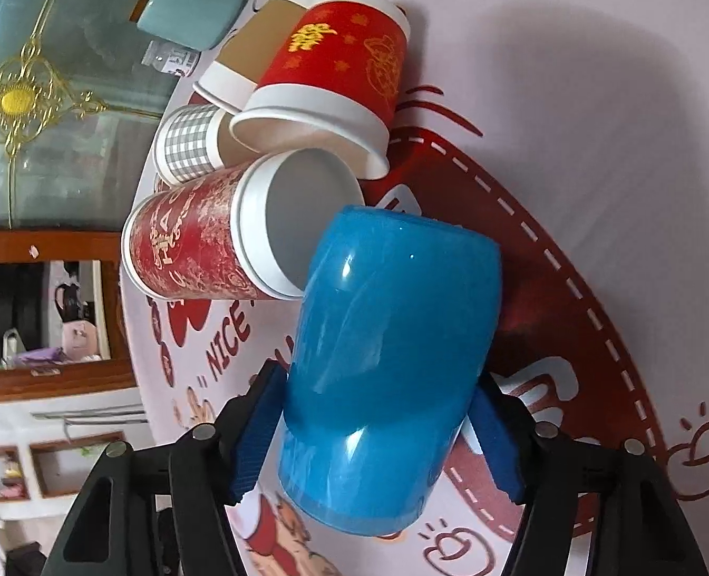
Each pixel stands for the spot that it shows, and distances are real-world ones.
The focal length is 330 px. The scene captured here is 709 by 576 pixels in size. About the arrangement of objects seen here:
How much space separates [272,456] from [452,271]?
0.22 m

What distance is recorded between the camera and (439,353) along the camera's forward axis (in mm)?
85

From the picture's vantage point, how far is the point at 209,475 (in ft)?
0.20

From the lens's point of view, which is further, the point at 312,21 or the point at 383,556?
the point at 383,556

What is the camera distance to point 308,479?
9.7 cm

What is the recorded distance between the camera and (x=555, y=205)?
0.10 meters

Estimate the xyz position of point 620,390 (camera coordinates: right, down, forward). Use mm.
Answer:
(95, 37, 83)

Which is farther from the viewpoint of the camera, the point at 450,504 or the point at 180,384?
the point at 180,384

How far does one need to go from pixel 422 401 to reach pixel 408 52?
0.16m

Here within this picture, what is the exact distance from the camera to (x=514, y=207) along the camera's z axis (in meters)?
0.11

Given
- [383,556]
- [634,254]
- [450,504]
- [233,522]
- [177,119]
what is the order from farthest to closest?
[233,522]
[177,119]
[383,556]
[450,504]
[634,254]

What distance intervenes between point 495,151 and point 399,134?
0.161ft

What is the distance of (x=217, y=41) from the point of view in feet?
1.00

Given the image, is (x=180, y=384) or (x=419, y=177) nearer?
(x=419, y=177)

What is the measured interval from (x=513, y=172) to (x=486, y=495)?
0.458 feet

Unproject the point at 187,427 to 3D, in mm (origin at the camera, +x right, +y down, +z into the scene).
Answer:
(-222, 183, 358)

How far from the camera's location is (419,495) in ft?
0.31

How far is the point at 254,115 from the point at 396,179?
0.07m

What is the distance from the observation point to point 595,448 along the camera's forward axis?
0.06 meters

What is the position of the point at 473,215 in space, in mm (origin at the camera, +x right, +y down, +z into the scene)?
(47, -29, 121)

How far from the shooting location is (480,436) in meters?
0.09

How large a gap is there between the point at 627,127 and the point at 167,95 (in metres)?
0.69

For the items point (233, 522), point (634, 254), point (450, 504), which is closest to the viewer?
point (634, 254)
